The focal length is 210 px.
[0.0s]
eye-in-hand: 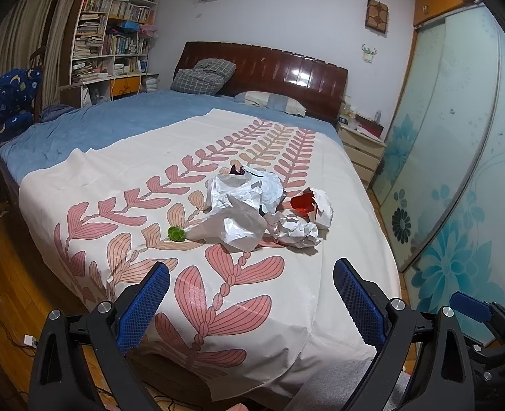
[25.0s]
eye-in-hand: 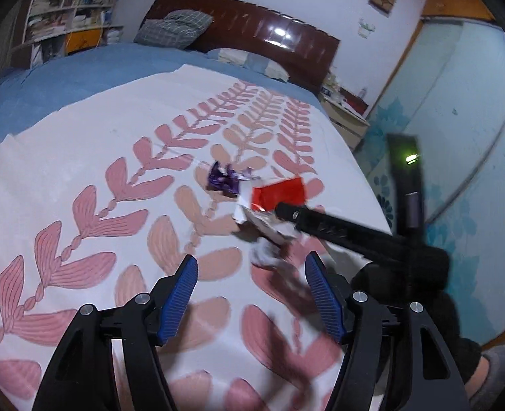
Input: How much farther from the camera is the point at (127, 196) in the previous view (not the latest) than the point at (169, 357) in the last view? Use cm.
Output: 23.6
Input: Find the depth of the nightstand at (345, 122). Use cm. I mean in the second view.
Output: 155.4
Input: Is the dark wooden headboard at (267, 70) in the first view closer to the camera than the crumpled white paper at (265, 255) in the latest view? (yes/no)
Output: No
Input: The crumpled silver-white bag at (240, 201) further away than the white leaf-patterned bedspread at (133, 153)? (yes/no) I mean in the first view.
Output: No
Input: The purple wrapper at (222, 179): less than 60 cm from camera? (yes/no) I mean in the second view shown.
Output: Yes
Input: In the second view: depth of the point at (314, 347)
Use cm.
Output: 14.9
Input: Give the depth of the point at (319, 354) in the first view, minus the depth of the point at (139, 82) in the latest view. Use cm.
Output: -33.0
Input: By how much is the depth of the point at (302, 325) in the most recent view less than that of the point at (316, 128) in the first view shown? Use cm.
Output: 116.0
